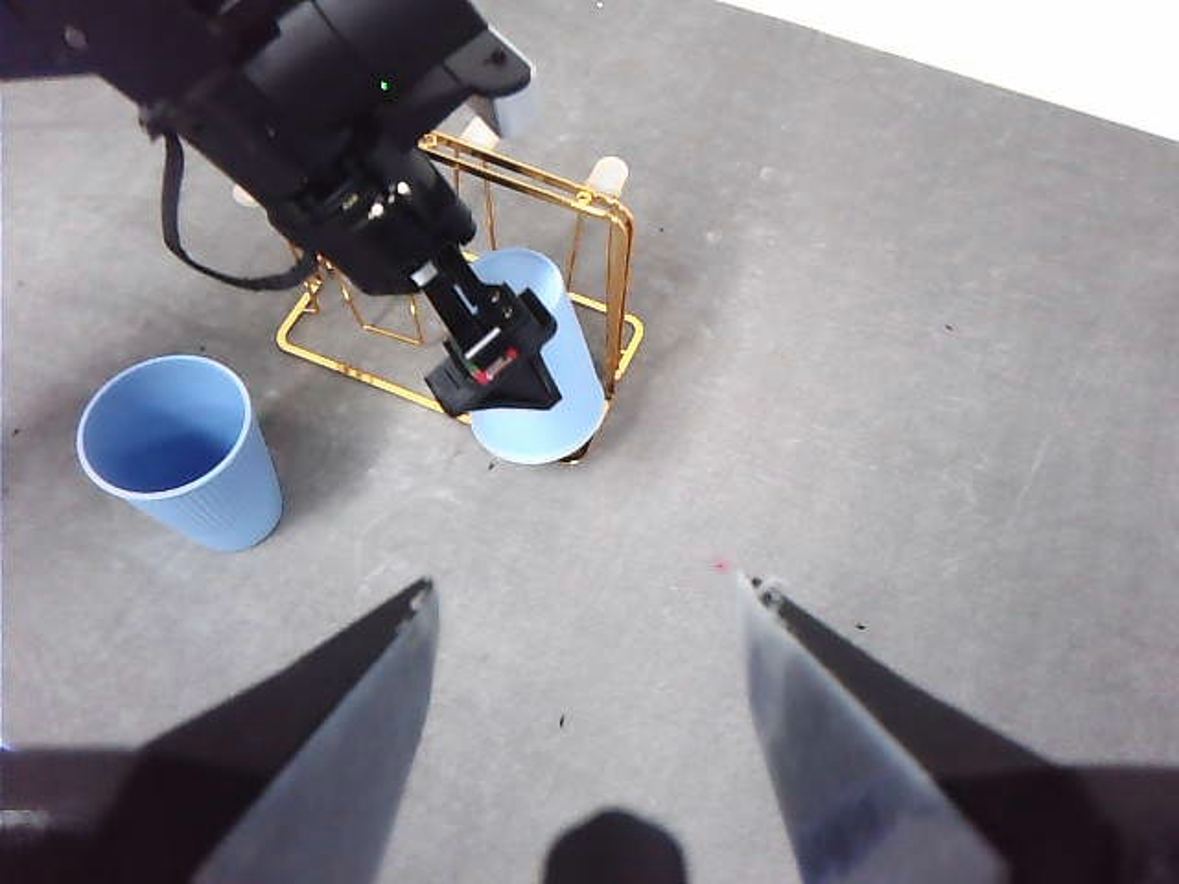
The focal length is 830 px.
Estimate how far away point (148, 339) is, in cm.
56.0
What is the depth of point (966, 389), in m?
0.577
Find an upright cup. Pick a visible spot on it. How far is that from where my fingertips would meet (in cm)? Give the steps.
Where the fingertips would meet: at (603, 599), depth ≈ 13.4 cm
Upright cup: at (175, 448), depth ≈ 48.0 cm
Ahead = object depth - fingertip depth = 48.0 - 13.4 = 34.6 cm
Right of the fingertips ≈ -24.6 cm
Down from the fingertips ≈ -2.1 cm
Straight-line distance = √(ahead² + right² + down²) = √(34.6² + (-24.6)² + (-2.1)²) = 42.5 cm
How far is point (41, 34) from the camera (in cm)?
24.7
